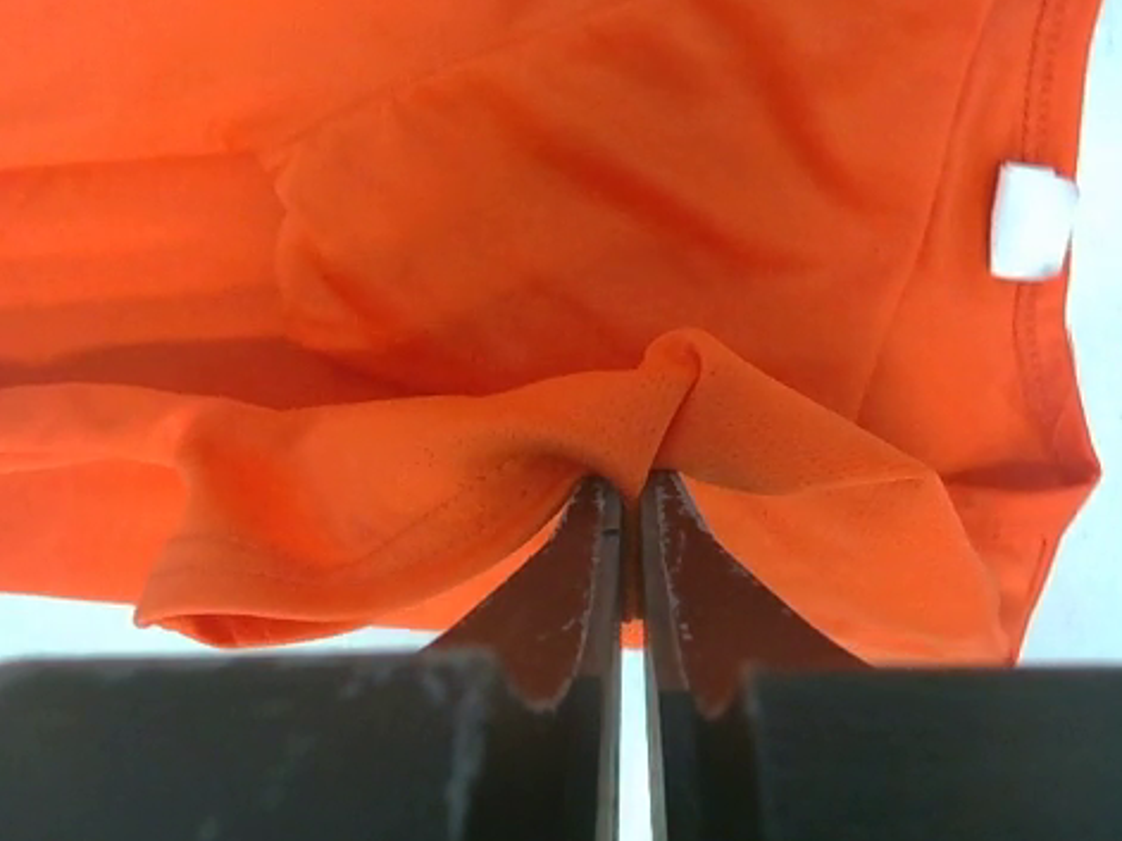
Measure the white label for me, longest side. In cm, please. 2.8 centimeters
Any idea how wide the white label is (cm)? 2.0 centimeters
